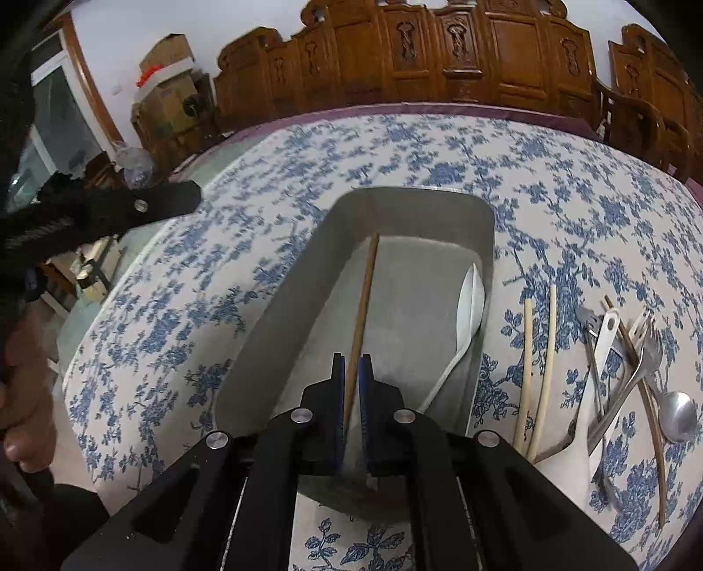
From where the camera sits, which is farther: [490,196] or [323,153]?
[323,153]

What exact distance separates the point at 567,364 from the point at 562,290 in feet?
0.211

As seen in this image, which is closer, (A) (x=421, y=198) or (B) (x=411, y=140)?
(A) (x=421, y=198)

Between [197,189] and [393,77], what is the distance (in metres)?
1.209

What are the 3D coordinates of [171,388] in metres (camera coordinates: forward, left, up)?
(0.203, 0.166, -0.086)

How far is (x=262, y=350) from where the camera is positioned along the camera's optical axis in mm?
156

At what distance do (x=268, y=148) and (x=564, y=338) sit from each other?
0.636m

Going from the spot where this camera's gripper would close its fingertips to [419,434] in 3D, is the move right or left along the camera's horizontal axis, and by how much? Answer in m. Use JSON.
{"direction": "right", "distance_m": 0.019}

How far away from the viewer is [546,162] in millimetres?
276

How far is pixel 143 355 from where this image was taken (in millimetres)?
238

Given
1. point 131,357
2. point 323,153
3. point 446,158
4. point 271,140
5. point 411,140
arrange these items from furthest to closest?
point 271,140
point 323,153
point 411,140
point 446,158
point 131,357

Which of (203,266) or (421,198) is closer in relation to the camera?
(421,198)

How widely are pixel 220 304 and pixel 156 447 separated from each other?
0.158 metres

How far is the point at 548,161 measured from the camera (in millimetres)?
277

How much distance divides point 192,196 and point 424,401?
0.569 ft

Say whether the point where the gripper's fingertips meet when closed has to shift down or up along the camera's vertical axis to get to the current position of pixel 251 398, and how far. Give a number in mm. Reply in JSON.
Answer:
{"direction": "down", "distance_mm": 25}

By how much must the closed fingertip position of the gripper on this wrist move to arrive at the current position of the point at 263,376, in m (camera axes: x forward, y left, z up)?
(0.030, 0.055, -0.014)

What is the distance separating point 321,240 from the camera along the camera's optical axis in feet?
0.652

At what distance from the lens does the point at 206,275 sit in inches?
11.39

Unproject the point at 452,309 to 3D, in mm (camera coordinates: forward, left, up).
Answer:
(183, -73, -9)

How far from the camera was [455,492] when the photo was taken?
4.7 cm

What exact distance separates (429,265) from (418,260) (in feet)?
0.036

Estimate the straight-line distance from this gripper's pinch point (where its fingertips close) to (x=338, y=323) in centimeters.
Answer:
7.5

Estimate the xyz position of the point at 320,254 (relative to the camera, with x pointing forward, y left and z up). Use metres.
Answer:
(0.200, 0.022, 0.032)

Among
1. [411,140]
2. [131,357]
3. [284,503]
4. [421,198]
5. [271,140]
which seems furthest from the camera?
[271,140]

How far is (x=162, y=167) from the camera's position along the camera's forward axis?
125.5cm

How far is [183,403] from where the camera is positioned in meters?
0.190
